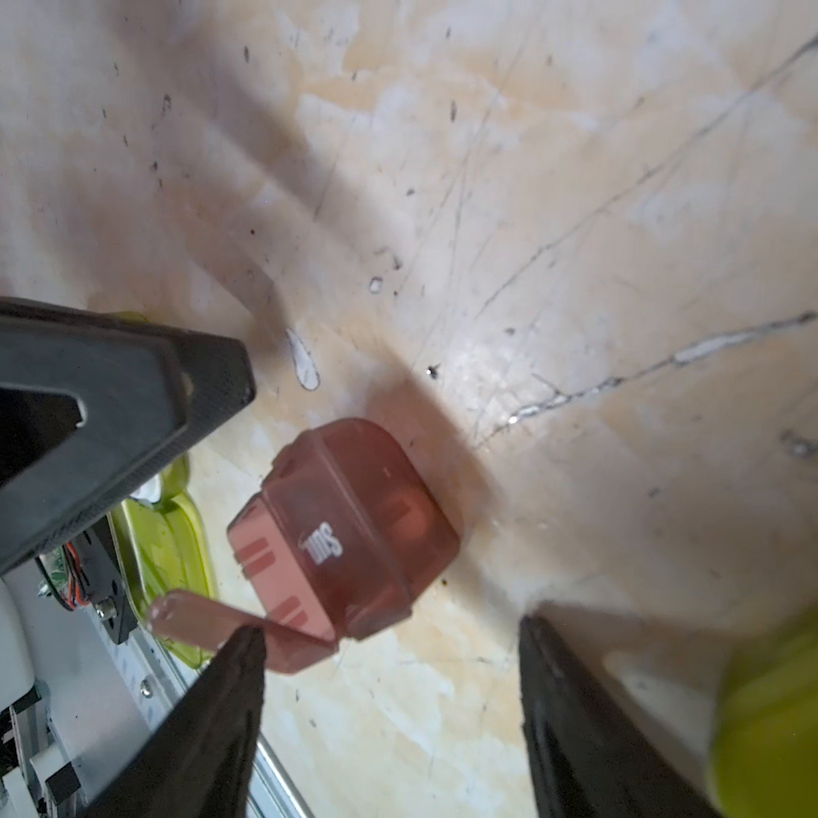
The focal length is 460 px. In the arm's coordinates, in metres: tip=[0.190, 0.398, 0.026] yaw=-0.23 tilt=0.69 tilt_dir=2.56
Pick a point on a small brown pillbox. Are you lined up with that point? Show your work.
Small brown pillbox: pixel (343, 523)
Where the gripper would land if it went straight down: (443, 607)
Error right in the image ≈ -0.010 m
Error up in the image ≈ 0.028 m
Image right, in the arm's axes = (cos(yaw), sin(yaw)) = (cos(-0.23), sin(-0.23)) = (0.974, -0.228)
Image up, in the arm's axes = (-sin(yaw), cos(yaw)) = (0.228, 0.974)
Move = error right × image right + error up × image up = -0.010 × (0.974, -0.228) + 0.028 × (0.228, 0.974) = (-0.003, 0.030) m
Target = tip + move = (0.190, 0.398) + (-0.003, 0.030) = (0.187, 0.428) m
Distance to move = √((-0.003)² + 0.030²) = 0.030 m
Lined up (within 0.02 m)? 0.030 ≥ 0.02, so no
